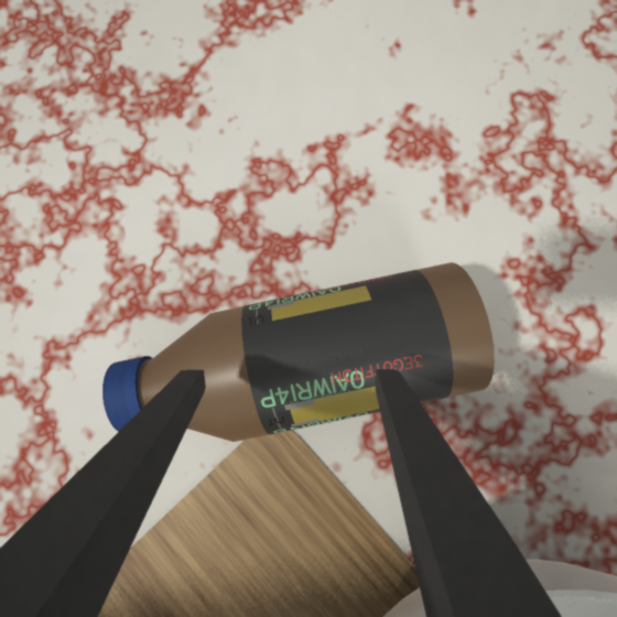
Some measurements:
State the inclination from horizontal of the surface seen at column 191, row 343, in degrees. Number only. 44
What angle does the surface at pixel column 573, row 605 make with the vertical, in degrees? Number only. 47
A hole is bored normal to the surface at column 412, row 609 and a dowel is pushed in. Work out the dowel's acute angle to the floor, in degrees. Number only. 8
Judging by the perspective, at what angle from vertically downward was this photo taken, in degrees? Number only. 9
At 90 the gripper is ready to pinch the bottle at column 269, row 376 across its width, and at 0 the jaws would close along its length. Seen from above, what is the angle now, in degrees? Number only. 12
